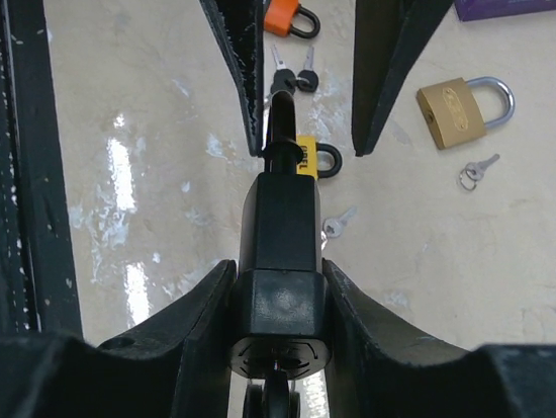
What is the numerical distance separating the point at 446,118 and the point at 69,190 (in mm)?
369

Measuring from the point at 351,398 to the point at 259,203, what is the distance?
0.177ft

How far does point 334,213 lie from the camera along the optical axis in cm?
38.4

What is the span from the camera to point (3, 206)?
0.350 m

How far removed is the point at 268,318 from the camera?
0.303 feet

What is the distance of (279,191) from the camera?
113 millimetres

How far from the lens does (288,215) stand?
10.9 centimetres

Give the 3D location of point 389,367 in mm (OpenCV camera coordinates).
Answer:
(16, 23, 56)

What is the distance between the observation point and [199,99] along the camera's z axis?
1.291 feet

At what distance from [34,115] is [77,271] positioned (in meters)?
0.154

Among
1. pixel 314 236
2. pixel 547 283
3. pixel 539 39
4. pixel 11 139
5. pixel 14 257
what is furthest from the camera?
pixel 539 39

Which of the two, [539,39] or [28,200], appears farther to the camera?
[539,39]

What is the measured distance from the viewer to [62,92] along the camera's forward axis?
38.1cm

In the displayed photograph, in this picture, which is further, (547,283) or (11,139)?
(547,283)

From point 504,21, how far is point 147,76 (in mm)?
398

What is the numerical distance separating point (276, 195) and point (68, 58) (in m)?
0.371

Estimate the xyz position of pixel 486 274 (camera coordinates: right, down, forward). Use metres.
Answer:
(0.206, 0.065, 0.387)

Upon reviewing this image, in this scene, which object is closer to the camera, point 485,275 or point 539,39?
point 485,275

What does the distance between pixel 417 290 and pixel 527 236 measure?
13.3 centimetres

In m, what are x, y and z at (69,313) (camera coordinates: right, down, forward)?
(-0.182, 0.091, 0.344)

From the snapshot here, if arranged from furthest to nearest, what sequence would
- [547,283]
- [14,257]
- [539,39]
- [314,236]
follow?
[539,39] → [547,283] → [14,257] → [314,236]

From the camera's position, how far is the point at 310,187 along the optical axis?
0.376ft

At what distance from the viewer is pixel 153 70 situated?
1.295ft
